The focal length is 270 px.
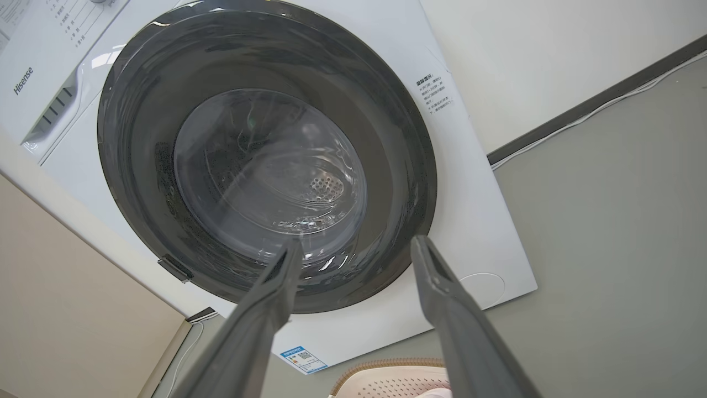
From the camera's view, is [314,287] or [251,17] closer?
[251,17]

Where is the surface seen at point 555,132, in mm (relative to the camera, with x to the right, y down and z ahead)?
(690, -295, 905)

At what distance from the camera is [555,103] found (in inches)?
34.15

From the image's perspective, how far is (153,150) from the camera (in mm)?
381

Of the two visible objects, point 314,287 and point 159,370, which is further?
point 159,370

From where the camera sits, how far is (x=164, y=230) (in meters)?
0.459

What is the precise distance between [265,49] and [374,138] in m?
0.161

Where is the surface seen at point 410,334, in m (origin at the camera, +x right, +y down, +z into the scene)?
(0.129, 0.263, 0.616)

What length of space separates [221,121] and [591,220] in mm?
766

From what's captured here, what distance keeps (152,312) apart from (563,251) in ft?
5.359

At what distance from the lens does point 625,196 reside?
1.920 ft

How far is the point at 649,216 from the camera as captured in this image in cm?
52.1

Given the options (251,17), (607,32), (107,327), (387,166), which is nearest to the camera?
(251,17)

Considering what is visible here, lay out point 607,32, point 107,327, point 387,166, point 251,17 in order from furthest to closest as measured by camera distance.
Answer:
point 107,327 → point 607,32 → point 387,166 → point 251,17

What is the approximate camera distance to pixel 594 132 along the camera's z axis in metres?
0.797

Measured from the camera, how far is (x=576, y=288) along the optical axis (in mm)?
505

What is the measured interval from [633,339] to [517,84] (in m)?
0.765

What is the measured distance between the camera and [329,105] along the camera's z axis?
1.111ft

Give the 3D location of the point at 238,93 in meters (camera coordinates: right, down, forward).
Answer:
(-0.149, -0.162, 0.345)

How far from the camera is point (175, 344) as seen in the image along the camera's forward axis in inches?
51.66

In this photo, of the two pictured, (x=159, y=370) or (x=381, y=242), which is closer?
(x=381, y=242)

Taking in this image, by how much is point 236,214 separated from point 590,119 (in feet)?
3.629

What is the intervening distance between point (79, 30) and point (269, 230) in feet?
1.211
